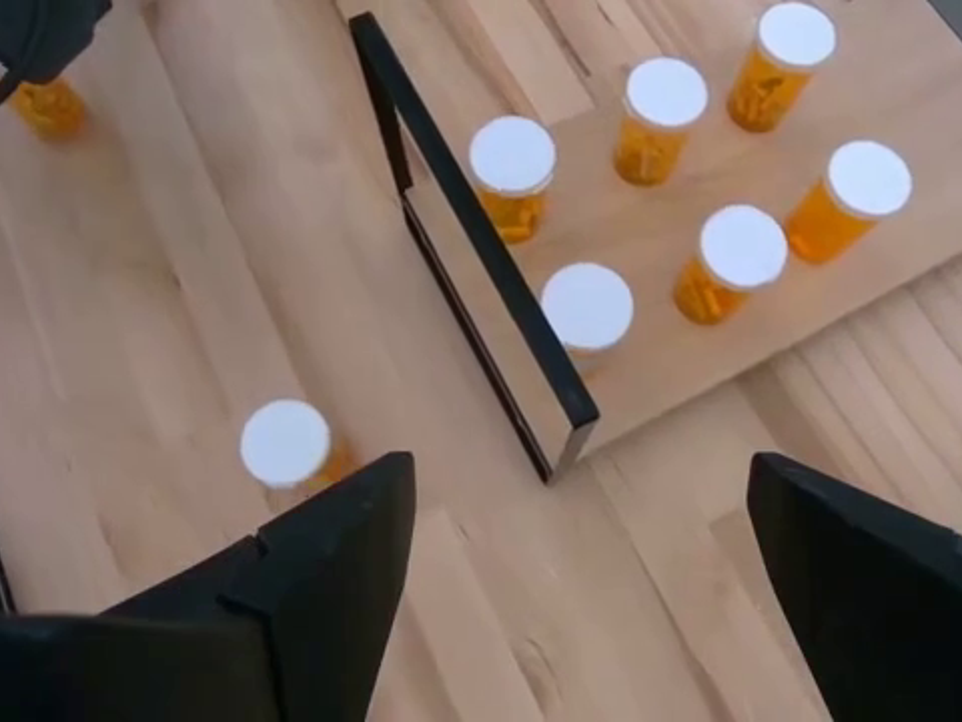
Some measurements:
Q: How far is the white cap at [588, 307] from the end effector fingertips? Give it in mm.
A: 216
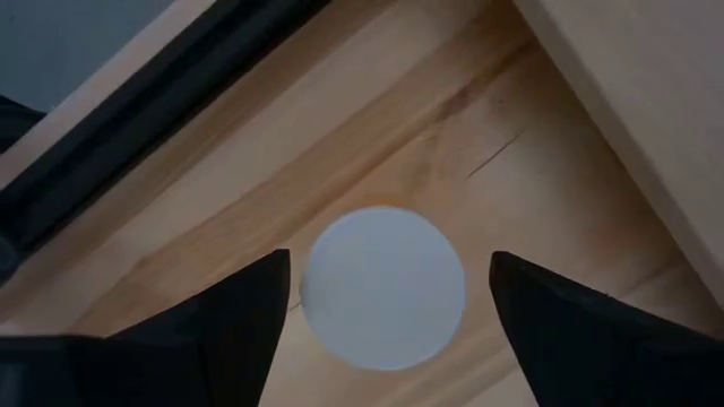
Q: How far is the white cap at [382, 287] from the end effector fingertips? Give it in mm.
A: 15
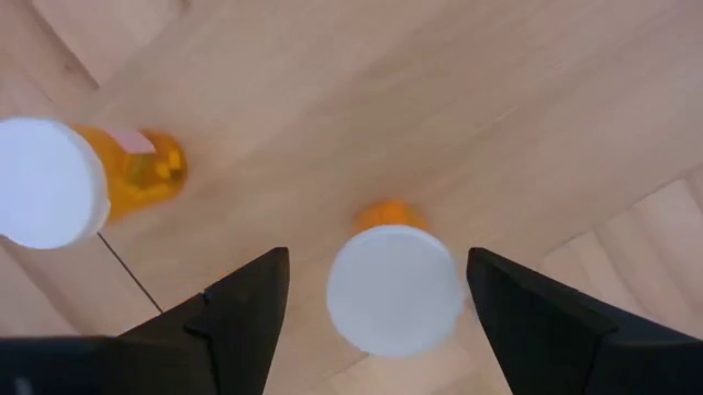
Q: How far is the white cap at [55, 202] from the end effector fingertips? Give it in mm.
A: 112
